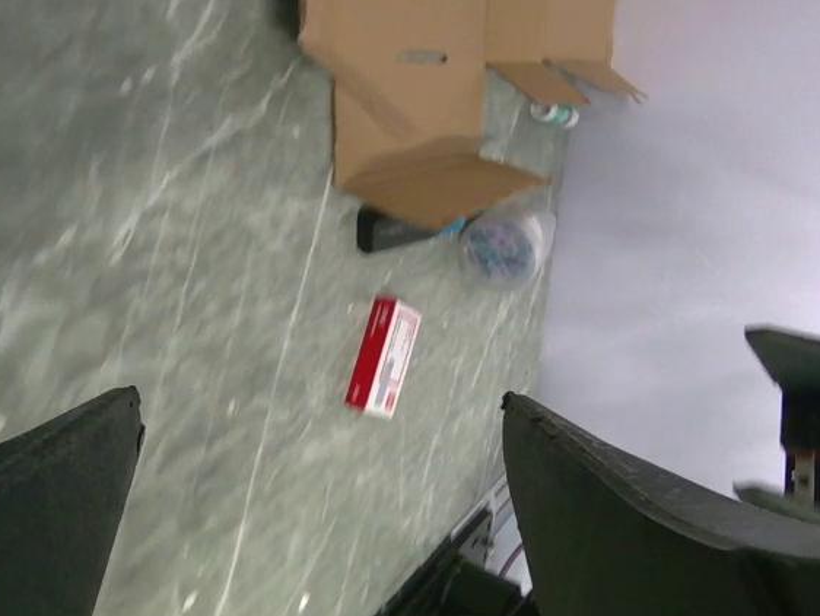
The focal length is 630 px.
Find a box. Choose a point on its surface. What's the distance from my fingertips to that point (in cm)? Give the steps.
Where the fingertips would meet: at (318, 403), depth: about 14.9 cm
Box: at (385, 348), depth: about 37.5 cm
Ahead = object depth - fingertip depth = 37.5 - 14.9 = 22.6 cm
Right of the fingertips: about 3.1 cm
Down from the fingertips: about -0.6 cm
Distance = sqrt(ahead^2 + right^2 + down^2) = sqrt(22.6^2 + 3.1^2 + (-0.6)^2) = 22.8 cm
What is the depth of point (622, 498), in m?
0.085
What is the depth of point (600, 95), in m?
0.660
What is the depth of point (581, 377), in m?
0.747
